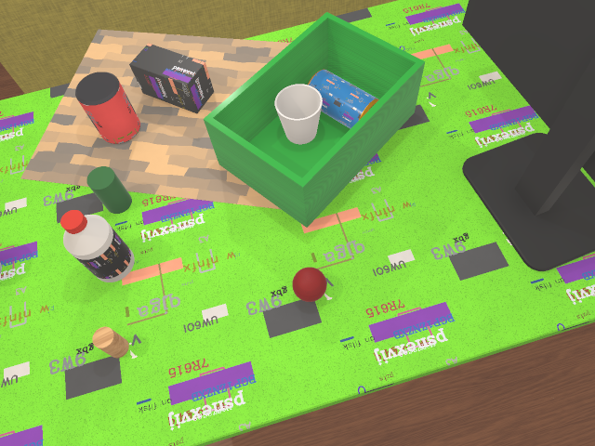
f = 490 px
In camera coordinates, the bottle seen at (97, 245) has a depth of 0.67 m.
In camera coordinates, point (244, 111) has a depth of 0.81 m.
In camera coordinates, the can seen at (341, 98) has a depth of 0.82 m.
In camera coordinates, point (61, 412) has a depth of 0.67 m.
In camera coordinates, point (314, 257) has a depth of 0.76 m.
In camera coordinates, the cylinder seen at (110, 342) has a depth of 0.66 m.
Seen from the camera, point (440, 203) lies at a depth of 0.79 m.
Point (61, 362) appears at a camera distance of 0.71 m.
